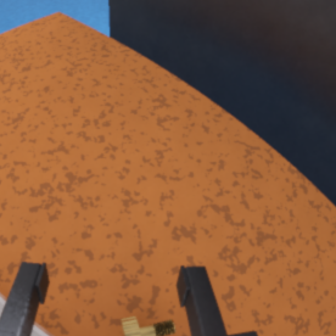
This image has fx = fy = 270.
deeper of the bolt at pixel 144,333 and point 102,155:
Point 102,155
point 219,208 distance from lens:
0.246 m
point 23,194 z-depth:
0.221 m
